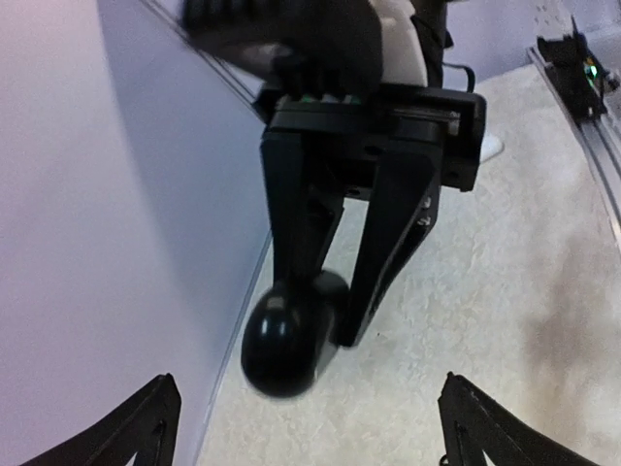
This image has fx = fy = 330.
The range from the camera to the spot at pixel (x=39, y=98) is 47.1 centimeters.
Of the pair the spot at pixel (x=45, y=272) and the spot at pixel (x=194, y=60), the one farther out is the spot at pixel (x=194, y=60).
The spot at pixel (x=458, y=155) is at a depth of 12.3 centimeters.
